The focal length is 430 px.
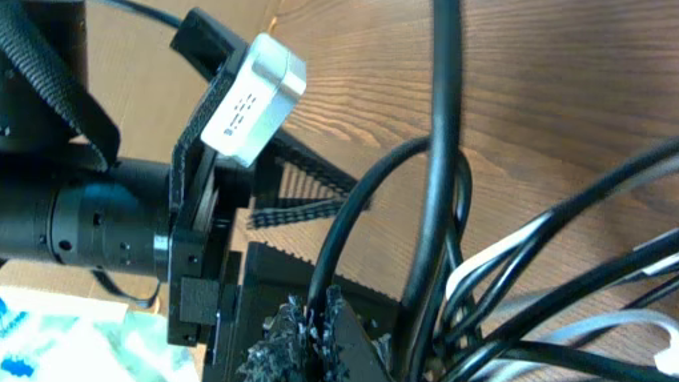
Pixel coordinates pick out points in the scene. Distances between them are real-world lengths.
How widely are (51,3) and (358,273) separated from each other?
0.340 meters

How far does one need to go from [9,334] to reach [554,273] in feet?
3.076

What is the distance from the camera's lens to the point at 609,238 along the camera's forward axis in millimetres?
251

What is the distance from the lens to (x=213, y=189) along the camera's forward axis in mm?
187

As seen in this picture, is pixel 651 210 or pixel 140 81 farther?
pixel 140 81

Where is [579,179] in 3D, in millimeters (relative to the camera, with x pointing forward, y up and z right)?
(274, 7, 145)

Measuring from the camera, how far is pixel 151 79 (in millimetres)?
786

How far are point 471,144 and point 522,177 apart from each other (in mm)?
58

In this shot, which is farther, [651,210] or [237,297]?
[651,210]

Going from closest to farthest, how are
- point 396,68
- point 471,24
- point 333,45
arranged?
point 471,24 < point 396,68 < point 333,45

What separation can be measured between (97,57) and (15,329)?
1.777 feet

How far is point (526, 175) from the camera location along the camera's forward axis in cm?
30.5

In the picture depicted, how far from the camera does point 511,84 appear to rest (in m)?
0.335

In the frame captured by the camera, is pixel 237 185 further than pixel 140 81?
No

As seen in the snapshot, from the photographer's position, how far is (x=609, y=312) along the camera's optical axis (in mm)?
240

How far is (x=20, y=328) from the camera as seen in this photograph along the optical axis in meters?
0.780

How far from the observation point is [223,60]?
177 millimetres

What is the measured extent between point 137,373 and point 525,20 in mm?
960

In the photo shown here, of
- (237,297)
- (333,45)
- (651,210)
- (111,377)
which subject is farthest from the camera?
(111,377)

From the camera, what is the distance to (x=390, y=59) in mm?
482

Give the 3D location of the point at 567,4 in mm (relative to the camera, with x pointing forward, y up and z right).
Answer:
(314, 131, 160)

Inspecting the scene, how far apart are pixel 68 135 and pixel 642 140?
0.959ft

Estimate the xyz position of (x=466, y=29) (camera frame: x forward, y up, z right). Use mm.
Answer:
(394, 145, 113)
